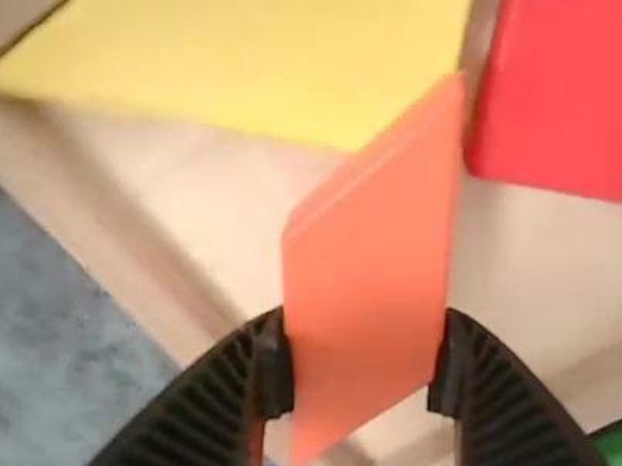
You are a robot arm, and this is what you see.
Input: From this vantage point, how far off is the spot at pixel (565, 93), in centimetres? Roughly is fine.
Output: Around 10 centimetres.
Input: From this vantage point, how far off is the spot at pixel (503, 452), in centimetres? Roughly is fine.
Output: Around 9 centimetres.
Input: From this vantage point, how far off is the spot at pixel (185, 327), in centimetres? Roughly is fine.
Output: Around 13 centimetres.
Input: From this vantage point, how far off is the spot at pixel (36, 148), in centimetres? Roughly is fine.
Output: Around 11 centimetres.
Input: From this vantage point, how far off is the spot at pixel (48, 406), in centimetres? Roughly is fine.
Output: Around 15 centimetres.
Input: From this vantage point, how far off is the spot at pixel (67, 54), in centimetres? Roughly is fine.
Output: Around 11 centimetres.
